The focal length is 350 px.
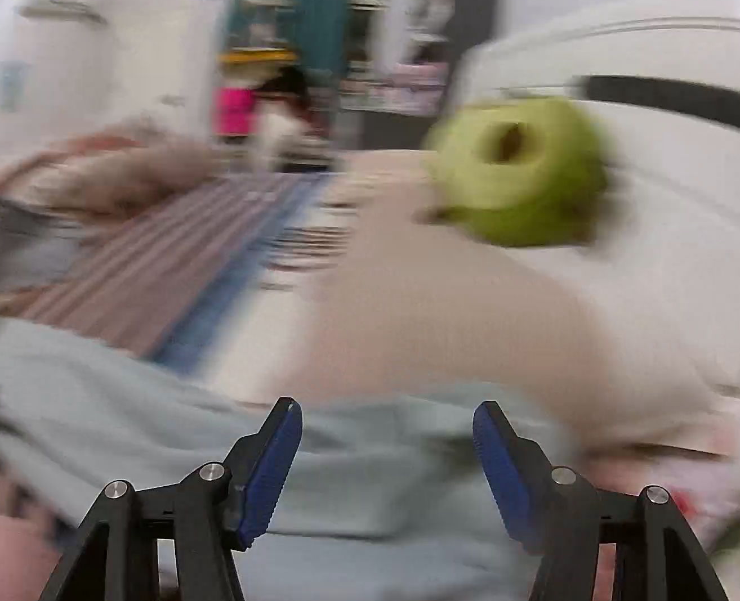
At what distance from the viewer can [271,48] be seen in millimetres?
2208

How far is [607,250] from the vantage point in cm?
41.2

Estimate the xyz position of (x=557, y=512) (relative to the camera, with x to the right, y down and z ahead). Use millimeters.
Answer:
(41, 46, 57)

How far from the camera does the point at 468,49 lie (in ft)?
3.891

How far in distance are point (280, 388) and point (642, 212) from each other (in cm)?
51.0

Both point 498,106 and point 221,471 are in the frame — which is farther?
point 498,106

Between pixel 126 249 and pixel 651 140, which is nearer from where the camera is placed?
pixel 651 140

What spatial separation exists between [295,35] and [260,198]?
7.662ft

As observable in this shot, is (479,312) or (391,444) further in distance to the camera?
(479,312)

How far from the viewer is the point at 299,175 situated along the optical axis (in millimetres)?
1273

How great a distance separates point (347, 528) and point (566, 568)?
0.630 feet

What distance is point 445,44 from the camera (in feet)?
3.877

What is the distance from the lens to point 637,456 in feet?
0.749

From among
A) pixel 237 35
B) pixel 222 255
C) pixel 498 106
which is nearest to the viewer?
pixel 498 106

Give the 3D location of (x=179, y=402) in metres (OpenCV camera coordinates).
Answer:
(-0.185, 0.096, 0.289)

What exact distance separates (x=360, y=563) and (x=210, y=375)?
254 millimetres

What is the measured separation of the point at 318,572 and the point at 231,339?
0.300 m

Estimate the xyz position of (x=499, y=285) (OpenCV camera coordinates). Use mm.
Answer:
(130, -16, 332)

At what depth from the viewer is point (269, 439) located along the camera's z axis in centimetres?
8.8

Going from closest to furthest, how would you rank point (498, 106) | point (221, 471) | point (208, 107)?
point (221, 471)
point (498, 106)
point (208, 107)

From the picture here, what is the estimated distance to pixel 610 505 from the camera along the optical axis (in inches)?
2.30

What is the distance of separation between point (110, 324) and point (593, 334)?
1.923 ft

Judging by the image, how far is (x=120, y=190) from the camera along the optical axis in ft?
2.548
